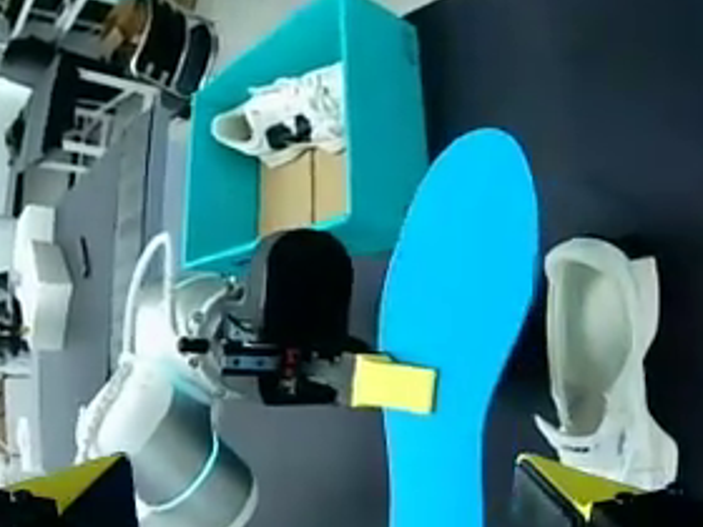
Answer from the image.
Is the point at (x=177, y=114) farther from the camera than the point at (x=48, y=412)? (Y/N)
N
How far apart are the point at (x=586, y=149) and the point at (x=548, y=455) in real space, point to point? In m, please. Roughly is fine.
0.31
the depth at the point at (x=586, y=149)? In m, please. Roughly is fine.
0.49
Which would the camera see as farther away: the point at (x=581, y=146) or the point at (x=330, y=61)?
point at (x=330, y=61)
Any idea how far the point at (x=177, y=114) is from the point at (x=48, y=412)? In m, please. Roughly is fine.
1.46
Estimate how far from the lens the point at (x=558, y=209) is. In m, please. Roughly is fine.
0.51
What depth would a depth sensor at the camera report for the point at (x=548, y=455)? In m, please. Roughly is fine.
0.48
